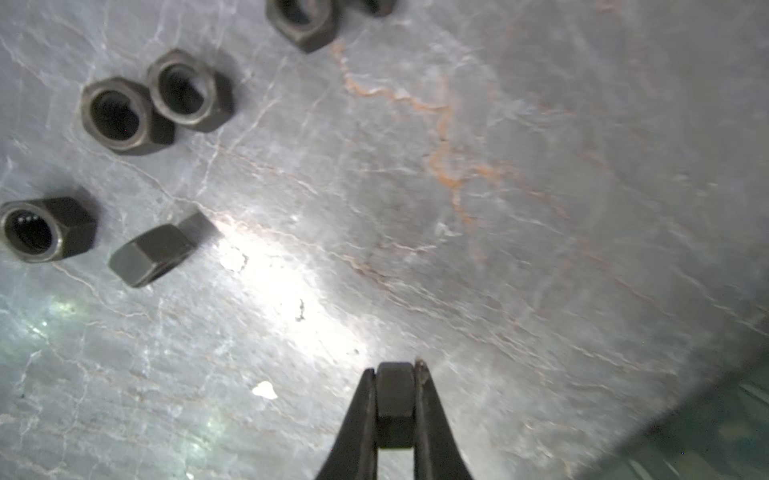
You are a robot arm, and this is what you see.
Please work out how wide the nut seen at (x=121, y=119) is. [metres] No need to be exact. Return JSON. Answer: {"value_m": 0.02}
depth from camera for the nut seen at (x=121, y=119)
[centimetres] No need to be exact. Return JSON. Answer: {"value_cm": 9}
